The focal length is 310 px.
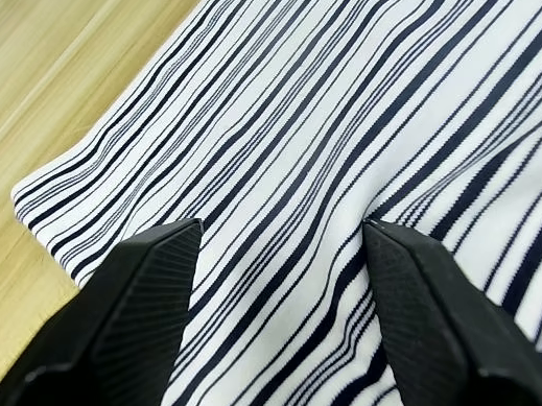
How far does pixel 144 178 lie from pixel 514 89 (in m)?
0.16

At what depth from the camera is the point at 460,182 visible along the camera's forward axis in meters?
0.09

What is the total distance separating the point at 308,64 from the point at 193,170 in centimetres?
7.1

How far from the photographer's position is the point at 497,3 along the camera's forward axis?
0.11 metres

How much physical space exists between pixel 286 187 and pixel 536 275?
3.15 inches

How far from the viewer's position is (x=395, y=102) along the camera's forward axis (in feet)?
0.37

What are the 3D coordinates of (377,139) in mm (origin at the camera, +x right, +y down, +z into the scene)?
(37, -22, 109)

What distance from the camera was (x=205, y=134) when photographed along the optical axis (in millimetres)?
157

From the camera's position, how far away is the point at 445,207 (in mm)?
89

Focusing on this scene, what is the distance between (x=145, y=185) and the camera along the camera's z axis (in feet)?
0.53

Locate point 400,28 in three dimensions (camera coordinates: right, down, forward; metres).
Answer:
(0.052, -0.070, 0.125)

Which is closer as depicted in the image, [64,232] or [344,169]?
[344,169]

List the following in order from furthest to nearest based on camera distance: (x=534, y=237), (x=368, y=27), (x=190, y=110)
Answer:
(x=190, y=110), (x=368, y=27), (x=534, y=237)

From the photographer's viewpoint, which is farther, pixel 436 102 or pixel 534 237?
pixel 436 102

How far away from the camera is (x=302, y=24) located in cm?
15.4

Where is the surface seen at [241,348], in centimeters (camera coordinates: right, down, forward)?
(-1.0, 4.8, 10.5)

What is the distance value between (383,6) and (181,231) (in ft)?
0.41

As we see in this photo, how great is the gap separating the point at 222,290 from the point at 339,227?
4.9cm

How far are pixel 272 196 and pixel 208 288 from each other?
1.66 inches

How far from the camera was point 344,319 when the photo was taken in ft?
0.31

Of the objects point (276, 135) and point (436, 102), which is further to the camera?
point (276, 135)

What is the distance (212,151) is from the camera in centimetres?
15.0

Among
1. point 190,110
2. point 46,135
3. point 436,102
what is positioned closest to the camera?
point 436,102
